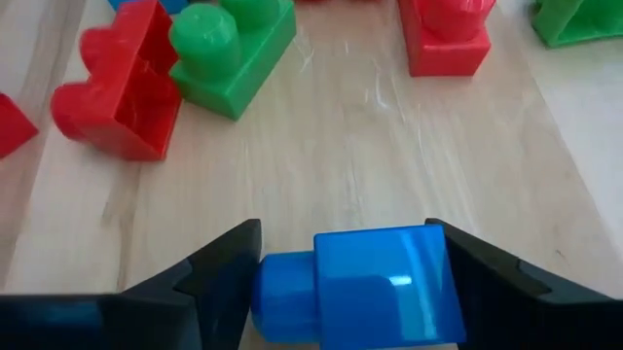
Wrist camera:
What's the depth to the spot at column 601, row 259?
approximately 11.7 cm

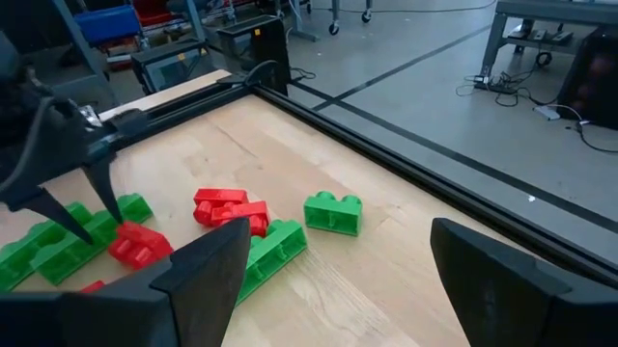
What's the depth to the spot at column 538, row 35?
approximately 219.1 cm

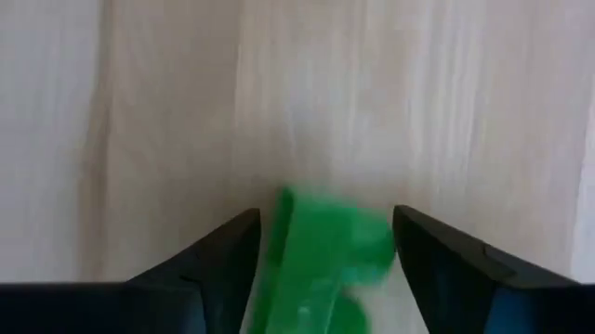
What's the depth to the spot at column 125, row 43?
approximately 10.5 cm

